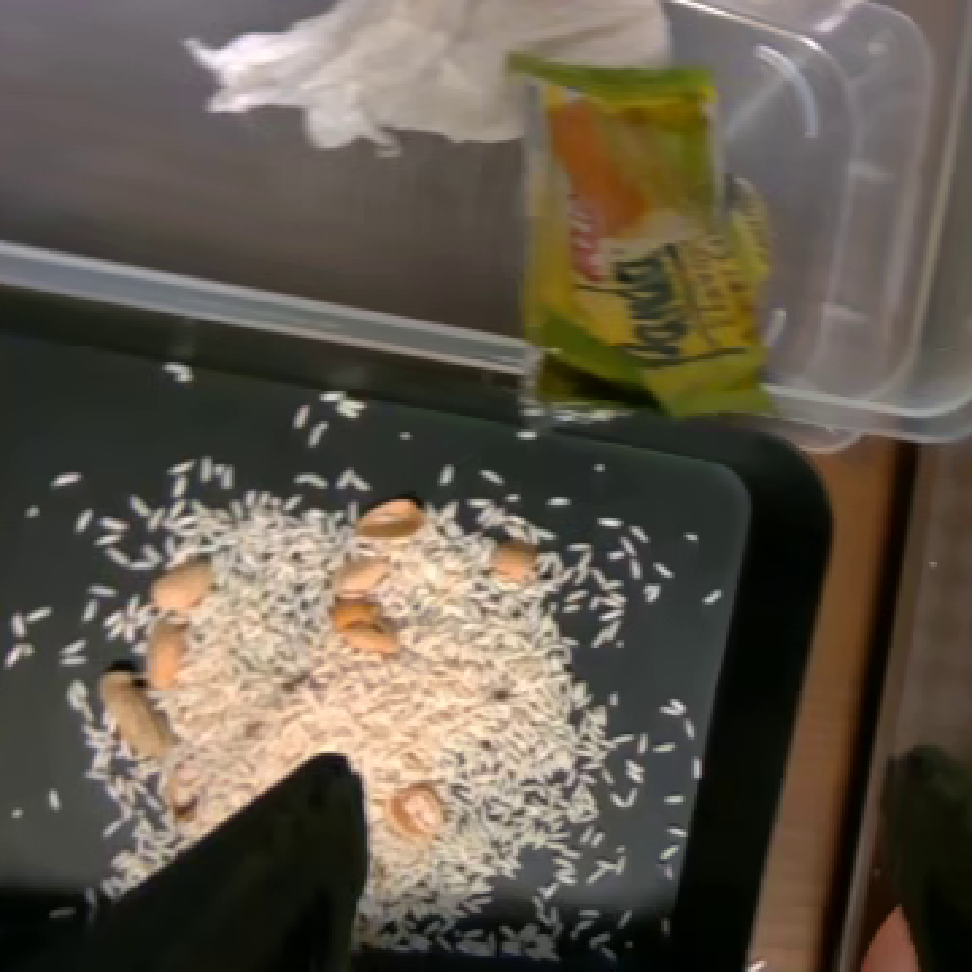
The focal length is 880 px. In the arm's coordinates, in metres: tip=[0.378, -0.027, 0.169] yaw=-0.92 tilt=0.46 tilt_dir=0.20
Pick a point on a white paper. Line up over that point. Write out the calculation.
White paper: at (384, 66)
Going straight down, the gripper lands at: (494, 571)
Gap right in the image ~ -0.030 m
Gap up in the image ~ 0.130 m
Image right, in the arm's axes = (cos(yaw), sin(yaw)) = (cos(-0.92), sin(-0.92)) = (0.606, -0.796)
Image up, in the arm's axes = (-sin(yaw), cos(yaw)) = (0.796, 0.606)
Move = gap right * image right + gap up * image up = -0.030 * (0.606, -0.796) + 0.130 * (0.796, 0.606) = (0.085, 0.103) m
Target = tip + move = (0.378, -0.027) + (0.085, 0.103) = (0.463, 0.076) m
Distance to move = sqrt(0.085**2 + 0.103**2) = 0.134 m
Already lined up (within 0.02 m)? 0.134 >= 0.02, so no
